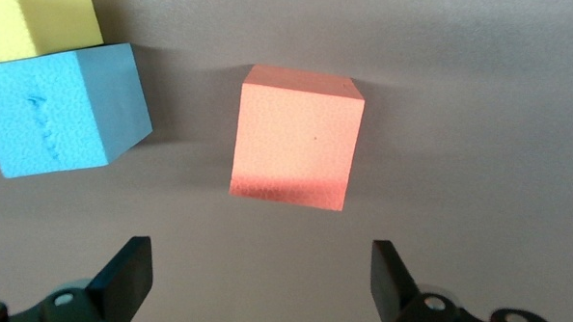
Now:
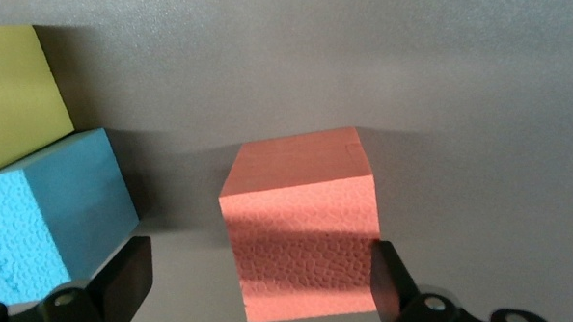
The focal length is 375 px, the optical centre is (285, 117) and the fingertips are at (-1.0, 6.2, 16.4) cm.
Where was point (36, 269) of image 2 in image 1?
[75, 141]
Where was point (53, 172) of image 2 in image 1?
[95, 62]
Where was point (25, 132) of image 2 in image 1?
[68, 31]
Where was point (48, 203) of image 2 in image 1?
[91, 85]
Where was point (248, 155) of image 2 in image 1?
[262, 70]
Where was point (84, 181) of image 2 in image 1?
[115, 79]
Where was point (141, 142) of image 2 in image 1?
[160, 57]
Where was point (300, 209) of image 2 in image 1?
[301, 111]
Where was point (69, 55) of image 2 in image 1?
out of view
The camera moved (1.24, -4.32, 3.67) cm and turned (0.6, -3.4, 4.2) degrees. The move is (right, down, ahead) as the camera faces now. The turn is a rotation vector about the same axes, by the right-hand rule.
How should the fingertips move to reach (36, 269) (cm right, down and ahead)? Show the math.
Match in image 1: (75, 141)
Lens distortion: small
Corrected for the turn = (75, 141) rotated by (-0.6, 3.4, -4.2) degrees = (105, 158)
Shift in y = 158 - 269 = -111 px
Pixels from centre = 158 - 117 = 41 px
Depth = (focal length * move down - pixels from centre * move ahead) / shift = (375 * (-4.32) - 41 * 3.67) / (-111) = (-1620 - 150.47) / (-111) = -1770.47 / (-111) = 16.0 cm
Right of the camera ~ -10.8 cm
Down from the camera ~ 6.5 cm
Offset = (right, down, depth) - fingertips = (-10.8, 6.5, 16.0) - (-1.0, 6.2, 16.4) = (-9.8, 0.3, -0.4) cm
Between the fingers? no
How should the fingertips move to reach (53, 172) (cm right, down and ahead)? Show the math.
Match in image 1: (95, 62)
Lens distortion: small
Corrected for the turn = (95, 62) rotated by (-0.6, 3.4, -4.2) degrees = (119, 80)
Shift in y = 80 - 172 = -92 px
Pixels from centre = 80 - 117 = -37 px
Depth = (focal length * move down - pixels from centre * move ahead) / shift = (375 * (-4.32) - (-37) * 3.67) / (-92) = (-1620 - (-135.79)) / (-92) = -1484.21 / (-92) = 16.1 cm
Right of the camera = (x - centre x) * depth / focal length = (53 - 285) * 16.1 / 375 = -10.0 cm
Down from the camera = (y - centre y) * depth / focal length = (172 - 117) * 16.1 / 375 = 2.4 cm
Offset = (right, down, depth) - fingertips = (-10.0, 2.4, 16.1) - (-1.0, 6.2, 16.4) = (-9.0, -3.8, -0.3) cm
Between the fingers? no
